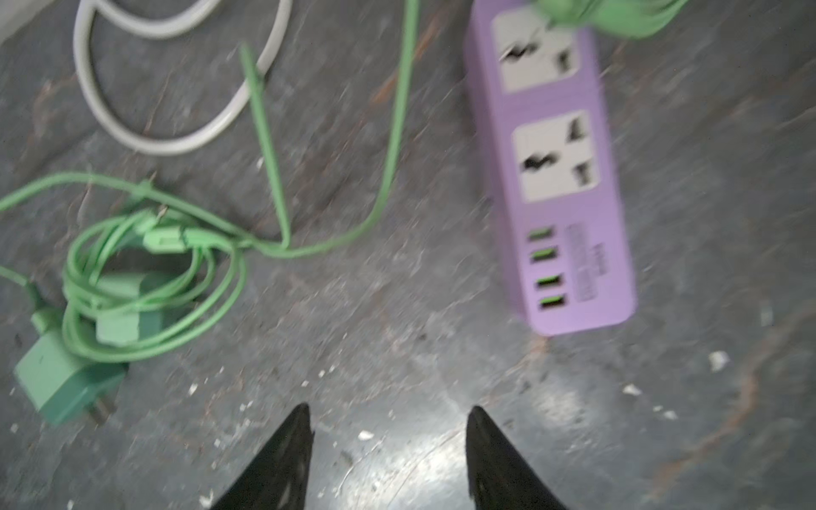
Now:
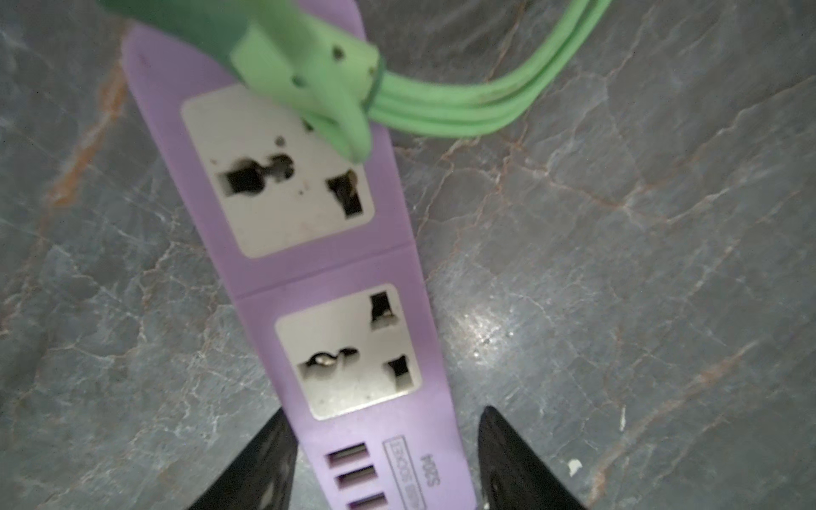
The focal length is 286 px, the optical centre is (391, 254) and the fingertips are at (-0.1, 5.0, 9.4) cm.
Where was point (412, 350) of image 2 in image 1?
[594, 157]
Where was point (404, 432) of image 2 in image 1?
[583, 221]
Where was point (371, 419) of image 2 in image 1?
[560, 207]
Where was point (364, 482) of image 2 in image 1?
[549, 261]
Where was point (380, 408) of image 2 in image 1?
[568, 198]
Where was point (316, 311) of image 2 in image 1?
[537, 126]
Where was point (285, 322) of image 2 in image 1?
[518, 132]
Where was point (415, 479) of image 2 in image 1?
[589, 265]
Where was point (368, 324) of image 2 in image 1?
[566, 139]
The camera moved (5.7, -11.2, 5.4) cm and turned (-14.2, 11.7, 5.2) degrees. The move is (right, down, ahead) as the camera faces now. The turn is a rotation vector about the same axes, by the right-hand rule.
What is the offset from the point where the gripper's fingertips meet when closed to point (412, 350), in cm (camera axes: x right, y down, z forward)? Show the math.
In image 1: (594, 157)
Lens distortion: small
Corrected for the turn = (594, 157) rotated by (14.2, -11.7, -5.2) degrees = (523, 70)
Disparity in y = 70 - 350 = -280 px
Pixels from centre = 70 - 254 = -184 px
Depth = (focal length * move down - pixels from centre * move ahead) / disparity = (286 * (-11.2) - (-184) * 5.4) / (-280) = (-3203.2 - (-993.6)) / (-280) = -2209.6 / (-280) = 7.9 cm
Right of the camera: about 0.6 cm
Down from the camera: about 2.5 cm
From the fingertips = (right, down, depth) - fingertips = (0.6, 2.5, 7.9) - (-0.1, 5.0, 9.4) = (0.7, -2.5, -1.5) cm
Would the fingertips close on that exact spot? no
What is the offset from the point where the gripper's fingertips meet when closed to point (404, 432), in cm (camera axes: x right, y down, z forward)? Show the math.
In image 1: (583, 221)
Lens distortion: small
Corrected for the turn = (583, 221) rotated by (14.2, -11.7, -5.2) degrees = (510, 139)
Disparity in y = 139 - 432 = -293 px
Pixels from centre = 139 - 254 = -115 px
Depth = (focal length * move down - pixels from centre * move ahead) / disparity = (286 * (-11.2) - (-115) * 5.4) / (-293) = (-3203.2 - (-621)) / (-293) = -2582.2 / (-293) = 8.8 cm
Right of the camera: about 0.4 cm
Down from the camera: about 5.2 cm
From the fingertips = (right, down, depth) - fingertips = (0.4, 5.2, 8.8) - (-0.1, 5.0, 9.4) = (0.5, 0.2, -0.6) cm
Would the fingertips close on that exact spot? yes
